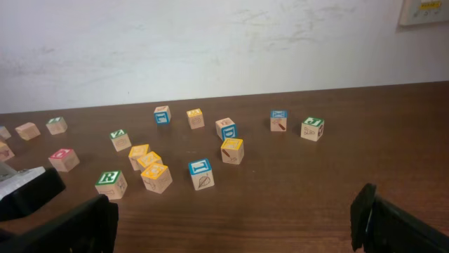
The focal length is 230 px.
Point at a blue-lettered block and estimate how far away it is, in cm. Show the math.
Pixel: (163, 115)
Edge pixels: (161, 106), (163, 123)
Apparent span = sqrt((163 - 161)^2 + (123 - 106)^2) = 17 px
Actual span ≈ 4.2 cm
Distance = focal length * actual span / apparent span = 230 * 4.2 / 17 = 56.8 cm
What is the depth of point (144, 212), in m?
0.315
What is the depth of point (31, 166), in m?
0.450
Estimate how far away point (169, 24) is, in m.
0.559
